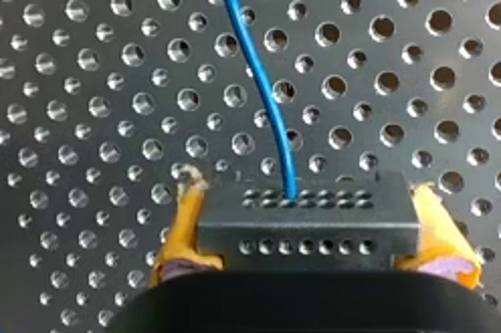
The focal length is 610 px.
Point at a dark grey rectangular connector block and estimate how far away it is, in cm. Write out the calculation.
Position in the image: (346, 227)
Edges: (198, 231), (417, 220)
Size in pixels = √((417 − 198)² + (231 − 220)²) = 219 px
Real size ≈ 4.0 cm
Depth = focal length × real size ÷ size in pixels = 610 × 4.0 ÷ 219 = 11.1 cm
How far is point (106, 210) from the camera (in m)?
0.268
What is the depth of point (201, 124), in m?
0.246
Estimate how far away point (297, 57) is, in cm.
22.9
